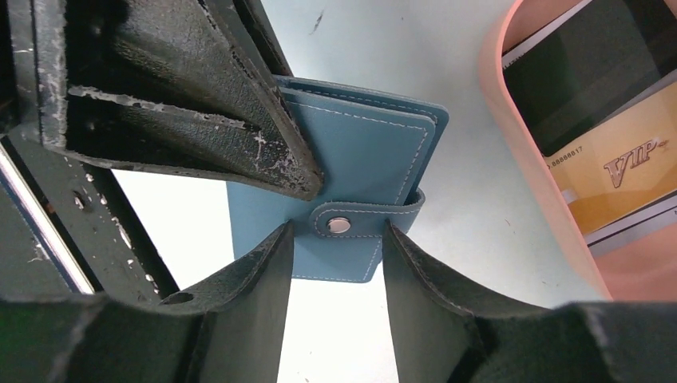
Looking at the image, how far left or right of the fingertips is the card holder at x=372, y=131?
Answer: 1.2 centimeters right
How far is the card holder from where the picture was taken?
Answer: 11.5 centimeters
